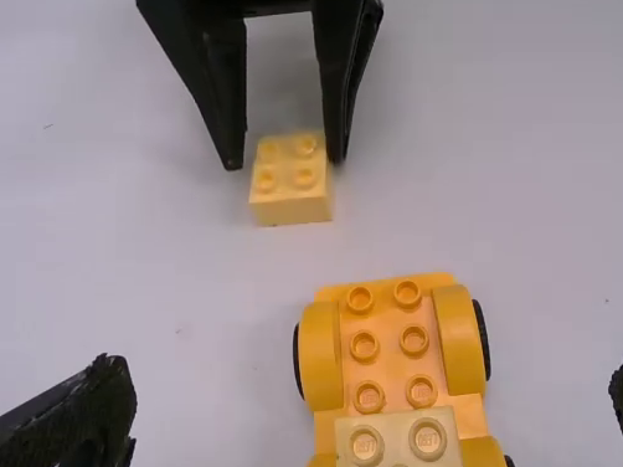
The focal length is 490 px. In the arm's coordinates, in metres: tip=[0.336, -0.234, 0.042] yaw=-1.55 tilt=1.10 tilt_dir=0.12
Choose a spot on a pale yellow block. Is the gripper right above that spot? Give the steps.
Pale yellow block: pixel (400, 463)
Where the gripper would land: (395, 426)
Offset right in the image ≈ 0.001 m
Offset up in the image ≈ -0.009 m
Image right, in the arm's axes = (cos(yaw), sin(yaw)) = (cos(-1.55), sin(-1.55)) = (0.021, -1.000)
Image up, in the arm's axes = (-sin(yaw), cos(yaw)) = (1.000, 0.021)
Move = offset right · image right + offset up · image up = 0.001 · (0.021, -1.000) + (-0.009) · (1.000, 0.021) = (-0.009, -0.001) m
Target = tip + move = (0.336, -0.234) + (-0.009, -0.001) = (0.327, -0.235) m
Distance to move = √((-0.009)² + (-0.001)²) = 0.009 m
Lined up (within 0.02 m)? 0.009 < 0.02, so yes
